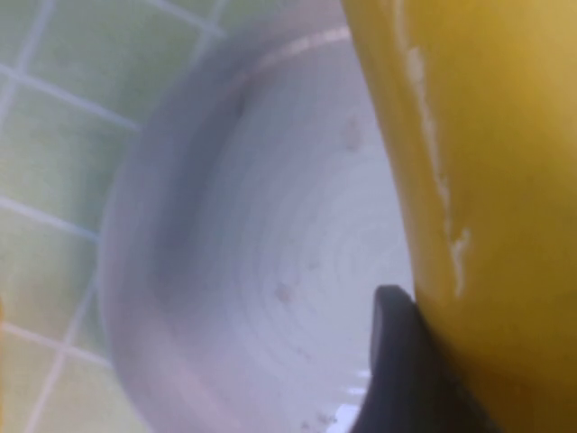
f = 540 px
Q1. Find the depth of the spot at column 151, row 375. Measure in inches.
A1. It's 7.3 inches away.

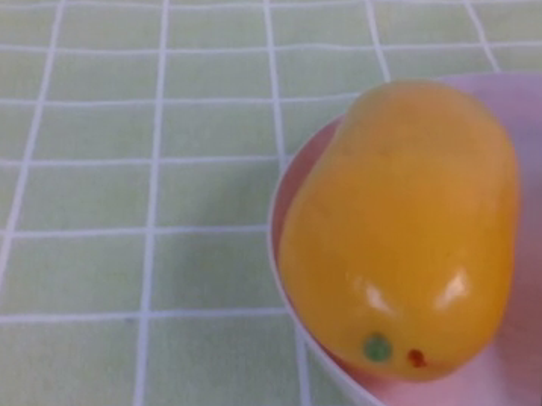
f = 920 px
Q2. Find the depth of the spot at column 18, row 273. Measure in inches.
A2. It's 11.7 inches away.

